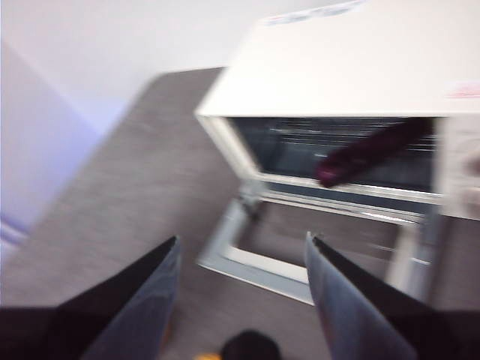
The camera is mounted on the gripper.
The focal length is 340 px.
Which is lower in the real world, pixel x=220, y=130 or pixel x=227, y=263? It's pixel x=227, y=263.
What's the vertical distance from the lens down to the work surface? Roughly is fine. It's 44 cm up.
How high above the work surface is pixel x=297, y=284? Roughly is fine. It's 5 cm up.
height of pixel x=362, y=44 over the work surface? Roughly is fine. Its height is 21 cm.
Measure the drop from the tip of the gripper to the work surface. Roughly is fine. The drop is 33 cm.
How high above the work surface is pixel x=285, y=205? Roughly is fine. It's 0 cm up.
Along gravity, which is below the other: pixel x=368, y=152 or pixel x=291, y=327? It's pixel x=291, y=327.
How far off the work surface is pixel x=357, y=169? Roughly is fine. It's 11 cm up.
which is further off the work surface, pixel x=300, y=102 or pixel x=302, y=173 It's pixel x=300, y=102.
